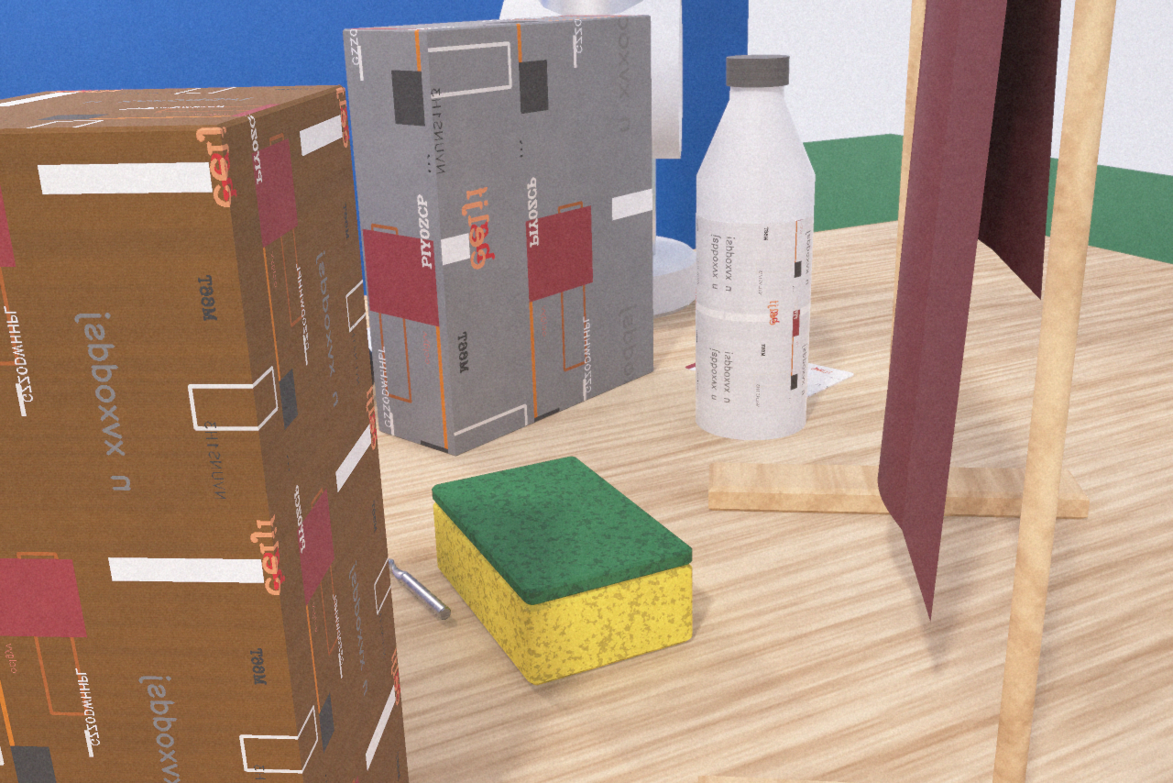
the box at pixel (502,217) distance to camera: 0.577 m
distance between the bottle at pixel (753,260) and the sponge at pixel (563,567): 0.228 m
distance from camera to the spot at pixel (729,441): 0.594 m
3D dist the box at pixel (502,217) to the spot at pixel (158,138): 0.387 m
